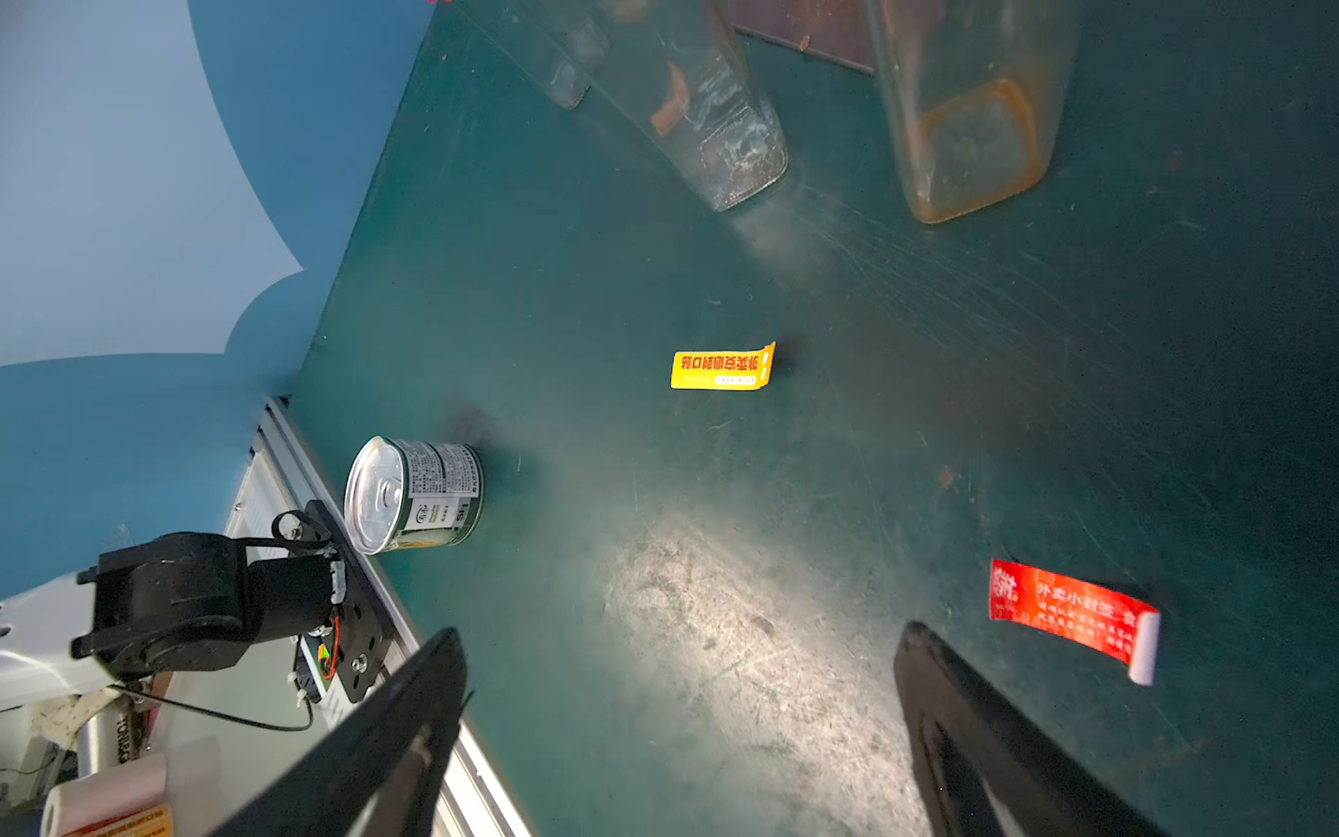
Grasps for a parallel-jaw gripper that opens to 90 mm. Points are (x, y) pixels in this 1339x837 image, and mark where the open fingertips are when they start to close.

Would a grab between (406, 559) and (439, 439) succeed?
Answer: Yes

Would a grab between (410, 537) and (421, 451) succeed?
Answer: No

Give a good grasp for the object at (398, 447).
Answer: [[409, 559], [422, 432]]

